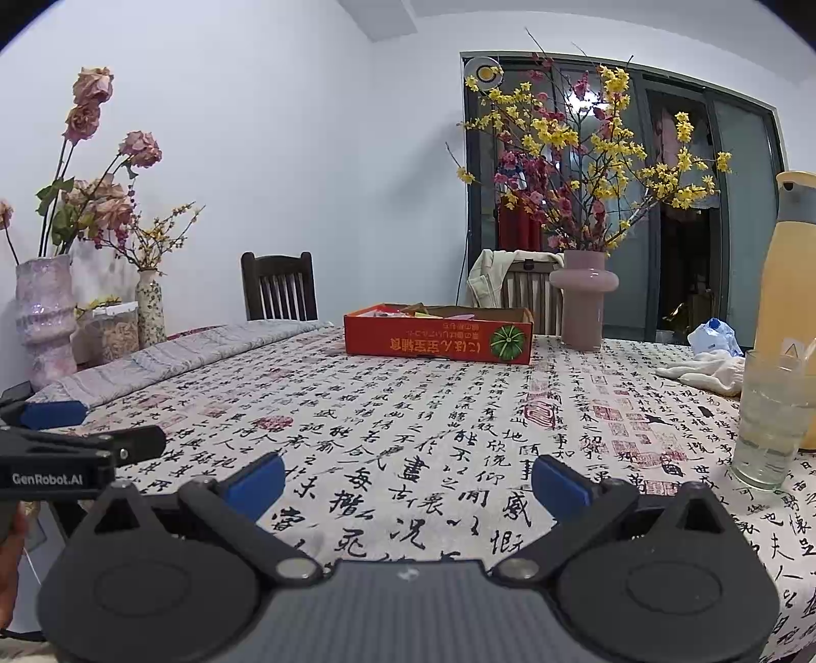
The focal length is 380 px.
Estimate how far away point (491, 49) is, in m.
1.772
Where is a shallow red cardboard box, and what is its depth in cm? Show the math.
Position in the image: (500, 334)
Edges: (345, 329), (531, 336)
Span in pixels = √((531 − 345)² + (336 − 329)²) = 186 px
Real span ≈ 32.3 cm
Distance from the camera = focal length × real span ÷ span in pixels = 380 × 32.3 ÷ 186 = 66.0 cm
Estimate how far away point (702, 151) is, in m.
1.942
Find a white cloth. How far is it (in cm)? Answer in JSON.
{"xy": [715, 371], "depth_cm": 44.5}
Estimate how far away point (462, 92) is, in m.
1.898
